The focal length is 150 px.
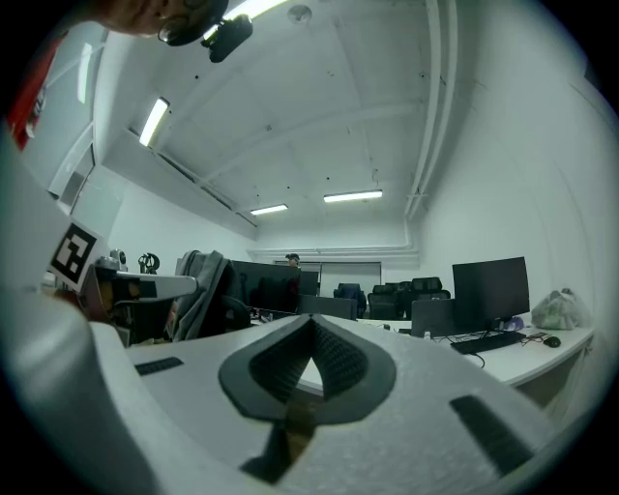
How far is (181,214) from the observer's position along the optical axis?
3055 mm

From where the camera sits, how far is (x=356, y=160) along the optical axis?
2526 mm

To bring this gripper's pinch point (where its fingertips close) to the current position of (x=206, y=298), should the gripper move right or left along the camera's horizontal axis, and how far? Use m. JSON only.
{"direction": "left", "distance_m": 0.356}

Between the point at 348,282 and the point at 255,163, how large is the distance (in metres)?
3.858

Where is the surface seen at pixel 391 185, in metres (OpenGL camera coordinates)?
(1.808, 1.305, -2.880)

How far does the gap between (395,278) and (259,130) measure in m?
4.386

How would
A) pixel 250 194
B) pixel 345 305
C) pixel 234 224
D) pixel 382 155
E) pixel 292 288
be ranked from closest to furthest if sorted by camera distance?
pixel 345 305 → pixel 292 288 → pixel 382 155 → pixel 250 194 → pixel 234 224

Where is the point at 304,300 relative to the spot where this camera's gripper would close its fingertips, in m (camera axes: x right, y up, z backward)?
(-0.040, -0.384, -0.969)

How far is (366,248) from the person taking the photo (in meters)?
3.487

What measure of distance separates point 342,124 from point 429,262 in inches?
118.70

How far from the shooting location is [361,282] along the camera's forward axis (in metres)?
3.841

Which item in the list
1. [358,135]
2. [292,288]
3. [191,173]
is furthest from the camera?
[191,173]

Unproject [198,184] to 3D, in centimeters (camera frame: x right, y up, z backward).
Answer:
(-317.7, 169.4, -338.2)

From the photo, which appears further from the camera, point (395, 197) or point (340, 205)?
point (340, 205)

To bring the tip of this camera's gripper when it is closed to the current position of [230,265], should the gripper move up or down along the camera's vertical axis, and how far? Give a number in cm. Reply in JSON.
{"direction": "down", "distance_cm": 3.2}

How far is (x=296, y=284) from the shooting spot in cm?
106.0

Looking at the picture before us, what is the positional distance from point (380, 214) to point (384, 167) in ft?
4.806

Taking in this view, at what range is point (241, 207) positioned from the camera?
455.1 centimetres

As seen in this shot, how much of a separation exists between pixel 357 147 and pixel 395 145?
0.662 meters

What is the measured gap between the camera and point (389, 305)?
2.333 metres

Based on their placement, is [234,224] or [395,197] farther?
[234,224]

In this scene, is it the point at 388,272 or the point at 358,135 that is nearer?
the point at 358,135

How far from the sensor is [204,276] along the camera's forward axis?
436 millimetres

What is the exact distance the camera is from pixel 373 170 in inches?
104.47

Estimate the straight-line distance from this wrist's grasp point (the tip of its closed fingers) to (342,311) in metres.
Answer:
0.957

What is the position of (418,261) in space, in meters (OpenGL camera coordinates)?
(2.725, -0.456, -3.166)

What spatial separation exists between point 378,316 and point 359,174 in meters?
2.835
